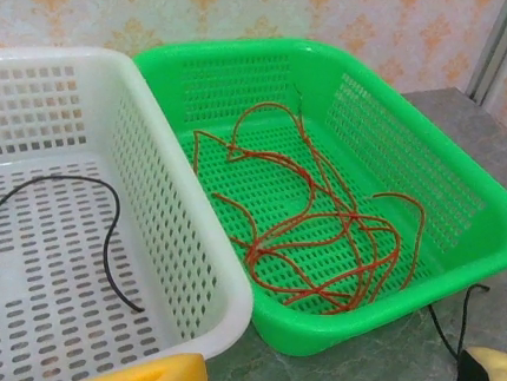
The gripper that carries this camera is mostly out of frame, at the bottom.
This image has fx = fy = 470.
(1) fingers to the white basket located at <206, 286> how far
Answer in mm. Return JSON.
Solution: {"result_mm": 216}
(2) What is the separation between the fingertips and the green basket located at <489, 215>, in mm? Return JSON.
Solution: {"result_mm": 351}
